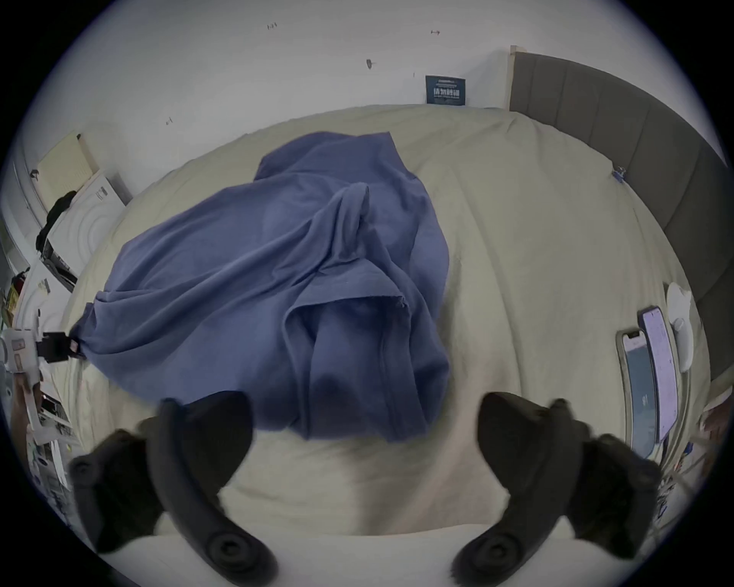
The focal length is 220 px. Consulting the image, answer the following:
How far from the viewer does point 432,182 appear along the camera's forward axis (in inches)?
8.99

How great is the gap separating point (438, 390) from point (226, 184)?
0.453 meters

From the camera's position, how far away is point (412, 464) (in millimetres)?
98

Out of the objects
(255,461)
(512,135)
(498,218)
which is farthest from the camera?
(512,135)

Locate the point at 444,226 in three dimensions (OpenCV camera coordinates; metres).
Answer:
(0.073, -0.064, 0.190)

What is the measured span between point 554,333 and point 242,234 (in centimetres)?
31.5

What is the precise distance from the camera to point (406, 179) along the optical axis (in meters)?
0.212

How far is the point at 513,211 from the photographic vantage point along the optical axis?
7.59 inches

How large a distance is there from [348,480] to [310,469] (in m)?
0.024

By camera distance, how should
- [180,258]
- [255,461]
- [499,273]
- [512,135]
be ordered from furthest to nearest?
[512,135] > [180,258] > [499,273] > [255,461]

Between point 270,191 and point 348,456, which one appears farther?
point 270,191

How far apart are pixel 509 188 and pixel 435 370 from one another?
0.797 ft

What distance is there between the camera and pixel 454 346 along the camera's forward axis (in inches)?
5.25

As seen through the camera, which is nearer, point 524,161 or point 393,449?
point 393,449

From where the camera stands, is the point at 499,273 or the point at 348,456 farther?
the point at 499,273

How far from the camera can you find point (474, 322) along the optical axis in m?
0.140

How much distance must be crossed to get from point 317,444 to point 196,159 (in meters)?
1.073

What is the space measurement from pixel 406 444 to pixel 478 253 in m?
0.157

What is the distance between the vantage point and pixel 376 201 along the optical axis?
0.208 metres

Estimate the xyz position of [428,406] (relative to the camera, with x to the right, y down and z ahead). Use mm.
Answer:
(36, 66, 114)

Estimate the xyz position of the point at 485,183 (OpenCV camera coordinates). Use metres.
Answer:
(0.147, -0.137, 0.222)

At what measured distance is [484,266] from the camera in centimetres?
16.3

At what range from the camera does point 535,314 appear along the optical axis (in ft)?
0.445
